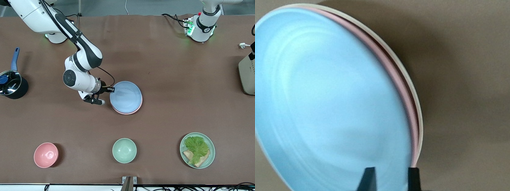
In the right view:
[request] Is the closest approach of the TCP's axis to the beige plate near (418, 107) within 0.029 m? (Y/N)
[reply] N
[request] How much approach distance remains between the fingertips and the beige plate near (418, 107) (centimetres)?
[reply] 2.1 cm in the pointing direction.
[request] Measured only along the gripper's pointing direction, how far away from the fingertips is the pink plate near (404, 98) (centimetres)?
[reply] 1.1 cm in the pointing direction.
